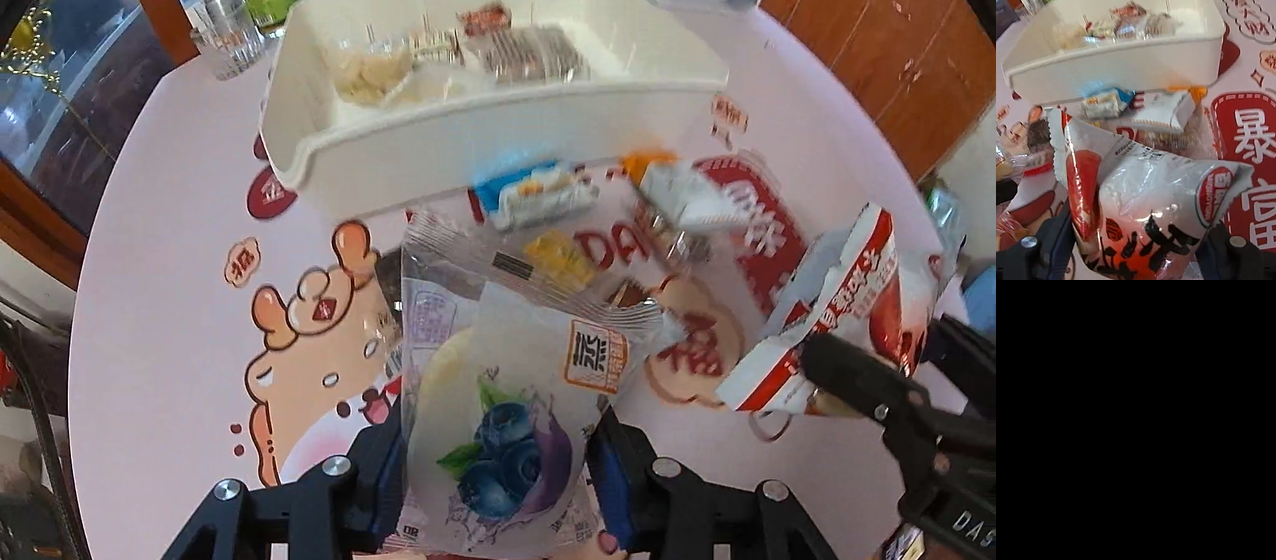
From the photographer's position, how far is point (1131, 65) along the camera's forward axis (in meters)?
0.25

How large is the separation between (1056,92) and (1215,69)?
8.66 inches

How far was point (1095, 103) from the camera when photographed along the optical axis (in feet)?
0.88

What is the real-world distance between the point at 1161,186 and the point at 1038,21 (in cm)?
42.7

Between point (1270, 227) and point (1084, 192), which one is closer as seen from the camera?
point (1084, 192)

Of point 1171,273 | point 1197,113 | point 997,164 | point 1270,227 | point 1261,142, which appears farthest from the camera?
point 1197,113

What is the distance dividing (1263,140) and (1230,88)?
0.08m

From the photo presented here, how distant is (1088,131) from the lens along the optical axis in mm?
90

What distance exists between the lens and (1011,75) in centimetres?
26.8

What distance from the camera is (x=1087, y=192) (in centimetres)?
8.1

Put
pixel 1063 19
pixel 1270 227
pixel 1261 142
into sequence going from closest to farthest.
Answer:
pixel 1270 227 → pixel 1261 142 → pixel 1063 19

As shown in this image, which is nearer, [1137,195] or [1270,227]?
[1137,195]

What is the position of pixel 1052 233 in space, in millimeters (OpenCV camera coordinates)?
(-34, 38, 80)

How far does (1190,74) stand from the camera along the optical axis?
0.25m

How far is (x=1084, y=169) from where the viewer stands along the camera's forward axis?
0.08m

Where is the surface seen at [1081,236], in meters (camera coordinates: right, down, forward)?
(-0.021, 0.038, 0.081)

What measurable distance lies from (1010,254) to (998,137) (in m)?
0.13

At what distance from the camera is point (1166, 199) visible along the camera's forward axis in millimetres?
73

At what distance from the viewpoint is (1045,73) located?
0.27 meters

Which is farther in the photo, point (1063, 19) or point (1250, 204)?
point (1063, 19)

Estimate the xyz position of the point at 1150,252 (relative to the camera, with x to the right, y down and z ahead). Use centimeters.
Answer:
(0.6, 4.1, 7.3)

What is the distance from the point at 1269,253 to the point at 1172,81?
233mm

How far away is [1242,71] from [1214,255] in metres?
0.28
